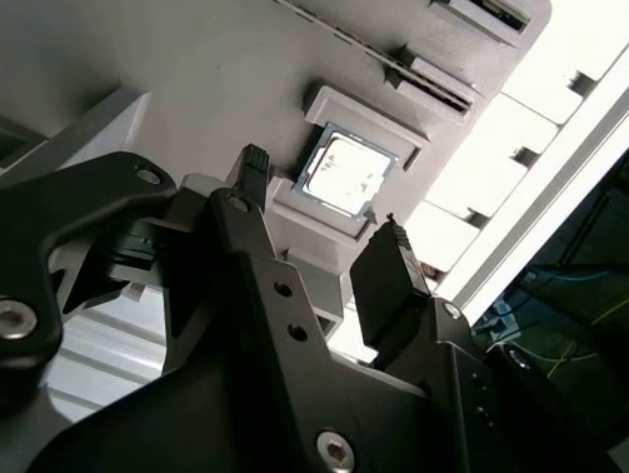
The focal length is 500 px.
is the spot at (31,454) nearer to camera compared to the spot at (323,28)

yes

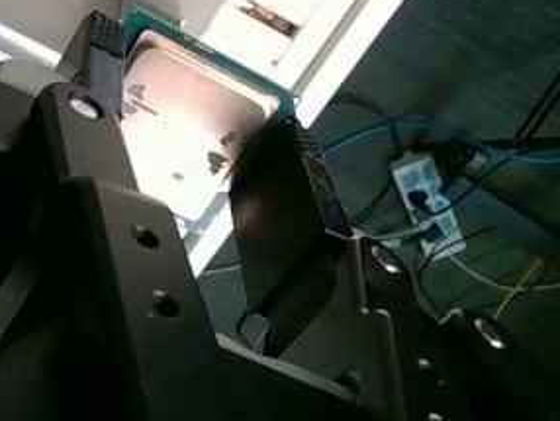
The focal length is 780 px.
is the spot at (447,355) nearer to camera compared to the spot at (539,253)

yes

